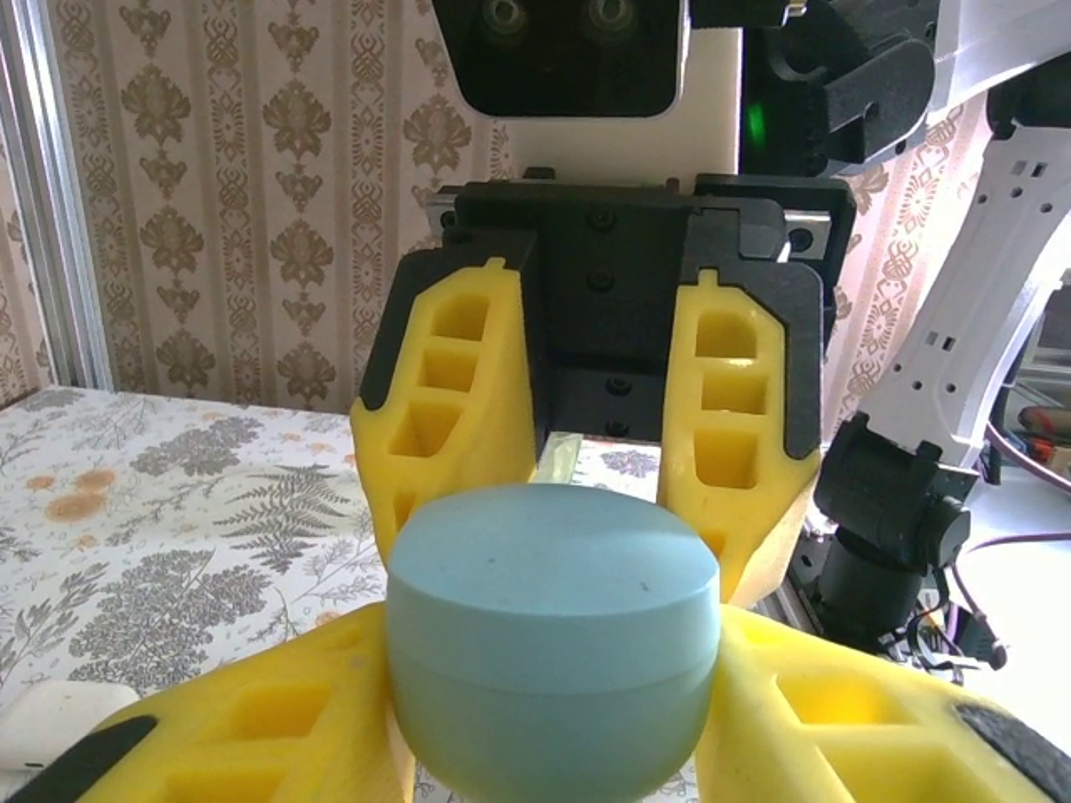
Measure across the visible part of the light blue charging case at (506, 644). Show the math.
Real span ≈ 3.6 cm
Endpoints: (389, 644), (717, 644)
Apparent span = 717 - 389 = 328 px
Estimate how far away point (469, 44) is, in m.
0.119
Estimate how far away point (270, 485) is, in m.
0.566
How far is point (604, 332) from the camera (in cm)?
15.5
